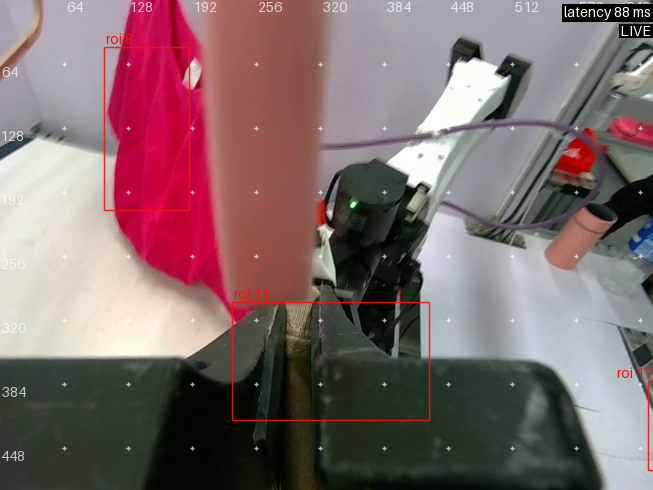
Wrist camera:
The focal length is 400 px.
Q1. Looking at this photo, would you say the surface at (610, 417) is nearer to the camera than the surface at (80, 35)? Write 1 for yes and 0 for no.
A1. 1

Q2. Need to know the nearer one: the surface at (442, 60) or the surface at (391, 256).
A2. the surface at (391, 256)

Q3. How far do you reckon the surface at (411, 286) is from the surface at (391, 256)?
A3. 281 mm

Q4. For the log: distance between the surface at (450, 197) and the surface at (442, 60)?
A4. 280 mm

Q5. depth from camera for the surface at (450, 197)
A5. 850 mm

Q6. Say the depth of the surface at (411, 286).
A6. 703 mm

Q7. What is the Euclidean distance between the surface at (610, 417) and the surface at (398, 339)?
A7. 329 mm

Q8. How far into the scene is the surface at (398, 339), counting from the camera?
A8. 624 mm

